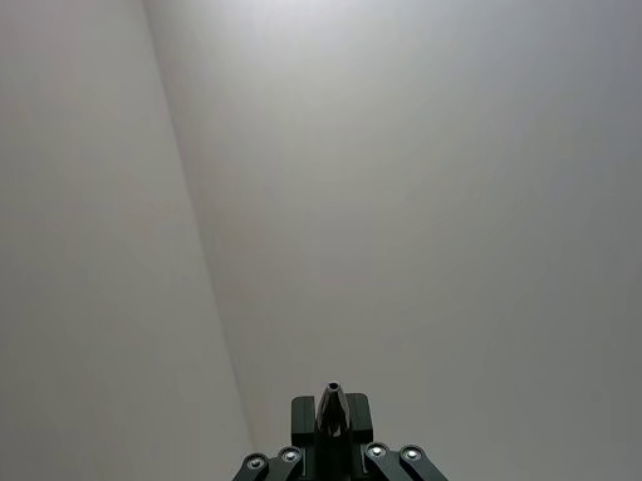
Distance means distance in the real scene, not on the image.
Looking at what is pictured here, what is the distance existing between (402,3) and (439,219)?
0.795 ft

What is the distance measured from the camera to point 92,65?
777 millimetres

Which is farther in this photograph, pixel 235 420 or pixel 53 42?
pixel 235 420

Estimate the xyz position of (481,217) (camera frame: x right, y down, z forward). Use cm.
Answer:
(17.3, -2.4, 53.4)

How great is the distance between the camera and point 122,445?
28.66 inches

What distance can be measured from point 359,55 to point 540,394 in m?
0.438

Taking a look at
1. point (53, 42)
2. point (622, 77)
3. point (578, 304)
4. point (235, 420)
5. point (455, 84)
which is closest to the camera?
point (622, 77)

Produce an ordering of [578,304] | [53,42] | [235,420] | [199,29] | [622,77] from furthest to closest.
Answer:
[235,420]
[199,29]
[53,42]
[578,304]
[622,77]

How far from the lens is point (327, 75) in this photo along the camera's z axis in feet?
2.117

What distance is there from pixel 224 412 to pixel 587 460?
59.5 centimetres

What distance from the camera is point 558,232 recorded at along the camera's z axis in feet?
1.572

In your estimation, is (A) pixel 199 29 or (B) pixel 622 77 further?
(A) pixel 199 29

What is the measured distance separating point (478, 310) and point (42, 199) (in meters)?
0.598

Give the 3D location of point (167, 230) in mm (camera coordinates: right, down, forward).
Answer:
(-262, -17, 845)

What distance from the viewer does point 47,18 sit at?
2.405ft

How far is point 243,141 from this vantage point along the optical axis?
0.782 m

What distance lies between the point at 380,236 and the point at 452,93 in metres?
0.193

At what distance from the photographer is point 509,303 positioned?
1.730ft

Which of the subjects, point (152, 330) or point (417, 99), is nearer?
point (417, 99)

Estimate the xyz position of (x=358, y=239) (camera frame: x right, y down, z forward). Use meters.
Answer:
(0.050, -0.001, 0.656)

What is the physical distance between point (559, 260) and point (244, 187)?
19.35 inches

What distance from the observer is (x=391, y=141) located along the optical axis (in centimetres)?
59.6

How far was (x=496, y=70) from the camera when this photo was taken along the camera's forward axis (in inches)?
19.50
